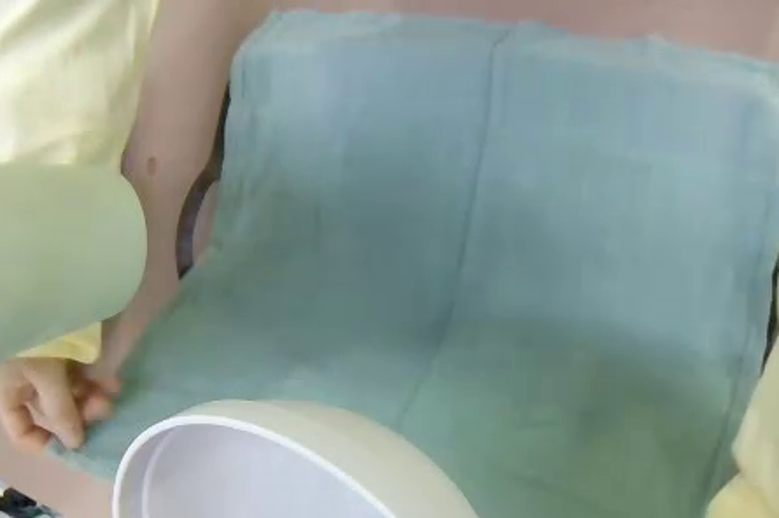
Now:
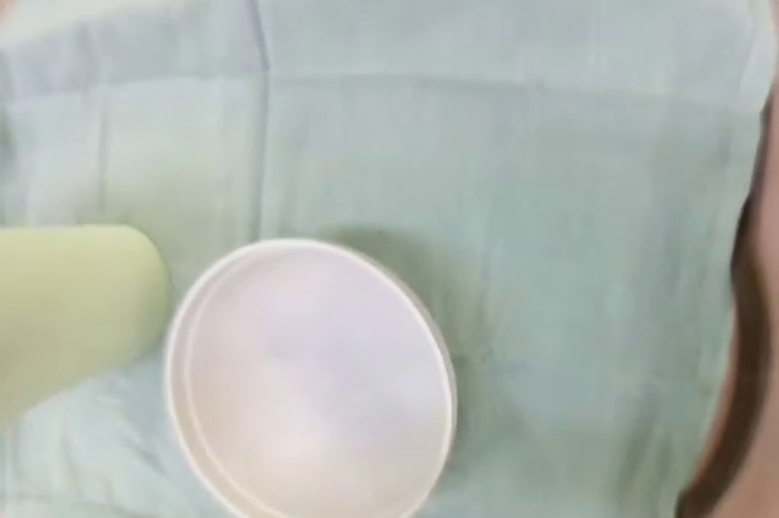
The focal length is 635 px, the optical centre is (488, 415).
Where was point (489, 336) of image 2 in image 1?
[609, 297]
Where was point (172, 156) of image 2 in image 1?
[402, 162]
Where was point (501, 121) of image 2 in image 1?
[626, 168]
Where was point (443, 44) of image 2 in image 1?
[596, 118]
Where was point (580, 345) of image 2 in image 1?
[664, 307]
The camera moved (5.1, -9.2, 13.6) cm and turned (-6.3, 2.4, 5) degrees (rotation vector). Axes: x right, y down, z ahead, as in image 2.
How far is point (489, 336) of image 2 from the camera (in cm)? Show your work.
In image 1: (609, 297)
Lens distortion: small
With the camera's turn undone = (609, 297) rotated by (6.3, -2.4, -5) degrees = (571, 215)
Shift in y = 215 - 336 = -121 px
Pixels from centre = 215 - 415 = -200 px
Depth = (focal length * move down - pixels from centre * move ahead) / shift = (635 * (-9.2) - (-200) * 13.6) / (-121) = (-5842 - (-2720)) / (-121) = -3122 / (-121) = 25.8 cm
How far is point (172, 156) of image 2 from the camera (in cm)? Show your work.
In image 1: (402, 162)
Lens distortion: too large to triangulate
Depth by eye ≈ 24.7 cm
